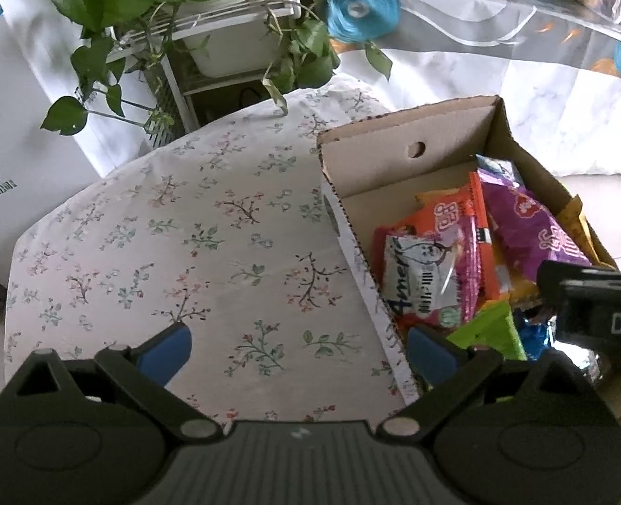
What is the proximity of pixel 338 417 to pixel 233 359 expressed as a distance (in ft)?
0.303

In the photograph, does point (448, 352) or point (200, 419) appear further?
point (448, 352)

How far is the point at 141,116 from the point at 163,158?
0.186 metres

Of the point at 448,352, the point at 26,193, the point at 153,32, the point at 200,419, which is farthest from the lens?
the point at 26,193

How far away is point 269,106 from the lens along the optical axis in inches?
17.63

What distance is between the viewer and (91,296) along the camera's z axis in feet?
0.988

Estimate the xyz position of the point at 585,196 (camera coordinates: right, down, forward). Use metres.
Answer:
(0.678, -0.131, 0.637)

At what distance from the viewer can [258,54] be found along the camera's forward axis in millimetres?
562

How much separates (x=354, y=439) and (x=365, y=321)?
21.0cm

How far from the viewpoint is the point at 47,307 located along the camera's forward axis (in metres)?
0.299

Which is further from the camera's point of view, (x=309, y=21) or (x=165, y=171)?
(x=165, y=171)

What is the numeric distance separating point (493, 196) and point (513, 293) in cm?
7.2

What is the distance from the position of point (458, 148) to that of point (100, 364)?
1.095 feet

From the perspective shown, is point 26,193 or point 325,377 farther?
point 26,193

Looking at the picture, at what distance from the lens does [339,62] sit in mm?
413

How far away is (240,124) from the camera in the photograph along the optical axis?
431mm

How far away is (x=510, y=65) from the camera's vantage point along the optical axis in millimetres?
434

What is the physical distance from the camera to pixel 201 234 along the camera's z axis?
1.078 ft

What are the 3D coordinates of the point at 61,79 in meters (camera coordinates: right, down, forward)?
(-0.299, -0.207, 0.295)

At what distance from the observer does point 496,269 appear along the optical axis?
21.6 centimetres

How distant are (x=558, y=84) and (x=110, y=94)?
76.3cm

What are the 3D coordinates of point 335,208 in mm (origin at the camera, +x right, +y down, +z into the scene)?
(20, -33, 264)

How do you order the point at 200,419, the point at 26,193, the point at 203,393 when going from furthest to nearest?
the point at 26,193
the point at 203,393
the point at 200,419
